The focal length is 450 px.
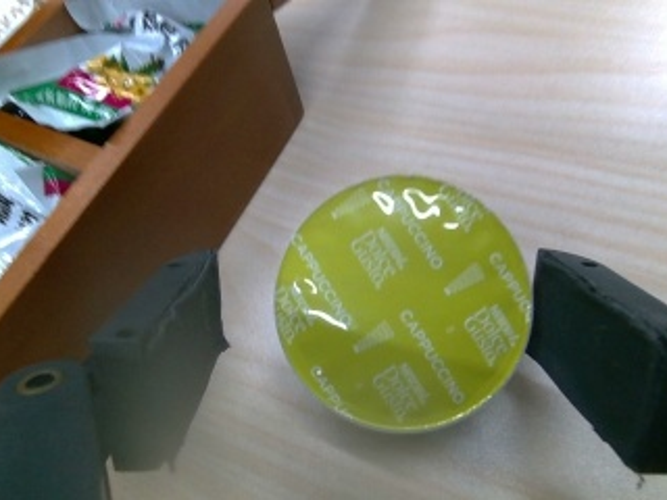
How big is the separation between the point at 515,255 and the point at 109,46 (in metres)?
0.135

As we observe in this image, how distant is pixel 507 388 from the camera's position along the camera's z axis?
115 millimetres

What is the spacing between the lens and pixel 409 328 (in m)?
0.092

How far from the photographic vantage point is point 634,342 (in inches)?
2.65

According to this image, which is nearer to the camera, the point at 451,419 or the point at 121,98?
the point at 451,419

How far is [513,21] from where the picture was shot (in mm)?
173

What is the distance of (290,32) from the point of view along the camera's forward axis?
0.636 feet

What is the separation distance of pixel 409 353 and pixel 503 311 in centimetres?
2.1

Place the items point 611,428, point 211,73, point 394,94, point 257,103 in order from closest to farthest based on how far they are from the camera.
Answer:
point 611,428 < point 211,73 < point 257,103 < point 394,94

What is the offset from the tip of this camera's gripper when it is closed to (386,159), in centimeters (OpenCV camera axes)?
(0.9, -3.7, 4.2)

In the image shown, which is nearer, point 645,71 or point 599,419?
point 599,419

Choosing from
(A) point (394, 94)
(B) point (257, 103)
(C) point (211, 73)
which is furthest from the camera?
(A) point (394, 94)

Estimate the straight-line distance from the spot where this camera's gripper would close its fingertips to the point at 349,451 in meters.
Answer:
0.045

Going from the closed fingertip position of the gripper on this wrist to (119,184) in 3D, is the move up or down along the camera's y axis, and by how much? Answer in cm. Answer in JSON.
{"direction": "up", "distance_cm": 2.2}

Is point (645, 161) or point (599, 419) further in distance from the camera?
point (645, 161)

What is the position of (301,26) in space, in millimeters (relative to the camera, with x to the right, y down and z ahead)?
(-14, -97, 194)

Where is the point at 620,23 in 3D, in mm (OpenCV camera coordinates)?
(104, -82, 162)

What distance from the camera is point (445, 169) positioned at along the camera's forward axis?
14.9 centimetres

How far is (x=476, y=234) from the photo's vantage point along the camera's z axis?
9.4cm

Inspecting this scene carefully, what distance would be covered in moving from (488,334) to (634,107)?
10.7 cm

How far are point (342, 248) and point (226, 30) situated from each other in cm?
6.9

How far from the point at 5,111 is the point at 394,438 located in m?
0.135

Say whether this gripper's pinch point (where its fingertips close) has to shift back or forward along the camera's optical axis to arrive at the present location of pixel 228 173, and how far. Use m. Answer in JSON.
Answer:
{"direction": "forward", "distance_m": 0.028}

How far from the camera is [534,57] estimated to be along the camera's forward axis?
0.163 m

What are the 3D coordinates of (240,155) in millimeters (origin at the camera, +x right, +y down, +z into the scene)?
(-29, -30, 143)

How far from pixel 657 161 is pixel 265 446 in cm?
14.1

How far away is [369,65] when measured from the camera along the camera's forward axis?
176 mm
